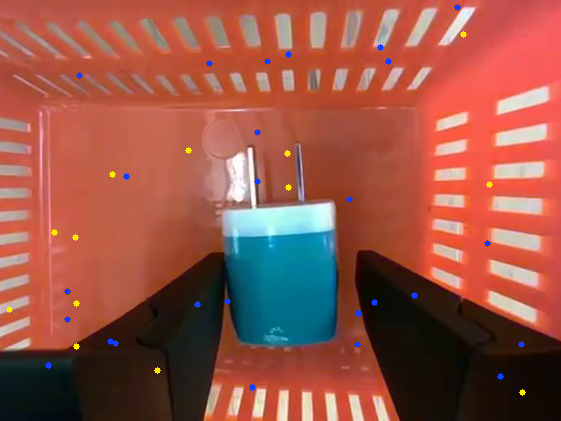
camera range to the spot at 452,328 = 66 mm
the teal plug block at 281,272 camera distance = 93 mm
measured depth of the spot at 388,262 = 97 mm
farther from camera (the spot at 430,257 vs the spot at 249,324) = the spot at 430,257
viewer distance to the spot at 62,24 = 80 mm
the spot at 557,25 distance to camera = 71 mm
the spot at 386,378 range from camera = 91 mm
